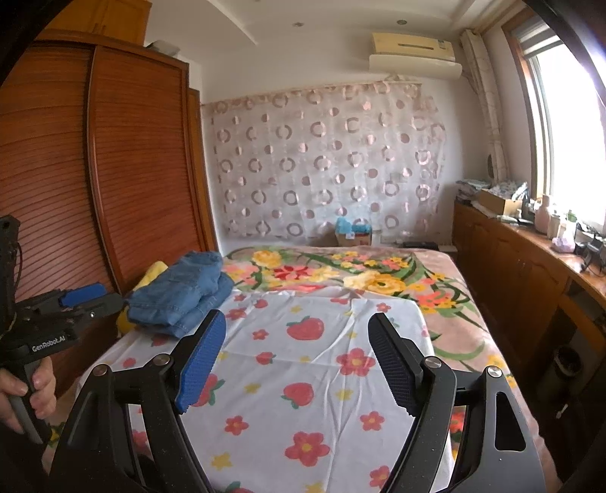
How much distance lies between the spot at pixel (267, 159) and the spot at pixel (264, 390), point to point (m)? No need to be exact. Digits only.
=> 2.1
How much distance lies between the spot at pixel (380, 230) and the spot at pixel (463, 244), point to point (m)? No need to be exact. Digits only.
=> 0.8
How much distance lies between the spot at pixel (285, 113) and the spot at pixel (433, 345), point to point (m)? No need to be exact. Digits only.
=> 2.1
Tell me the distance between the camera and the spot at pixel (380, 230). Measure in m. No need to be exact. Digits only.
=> 2.1
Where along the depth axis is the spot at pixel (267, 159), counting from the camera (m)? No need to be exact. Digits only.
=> 2.1
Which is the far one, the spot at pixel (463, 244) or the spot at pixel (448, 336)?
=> spot at pixel (463, 244)
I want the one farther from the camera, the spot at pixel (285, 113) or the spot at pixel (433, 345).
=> spot at pixel (285, 113)
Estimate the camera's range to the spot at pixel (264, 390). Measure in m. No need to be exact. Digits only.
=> 0.3
